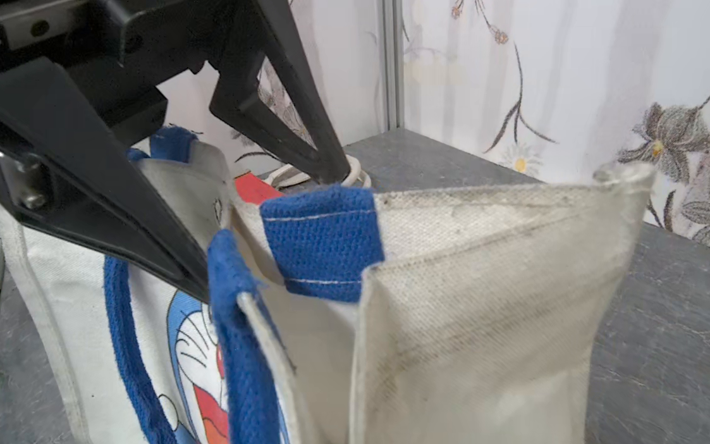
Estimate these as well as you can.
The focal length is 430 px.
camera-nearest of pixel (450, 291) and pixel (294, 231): pixel (450, 291)
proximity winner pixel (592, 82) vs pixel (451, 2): pixel (592, 82)
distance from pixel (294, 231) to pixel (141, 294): 9.0 centimetres
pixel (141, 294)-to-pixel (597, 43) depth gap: 38.8 centimetres
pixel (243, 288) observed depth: 10.6 centimetres
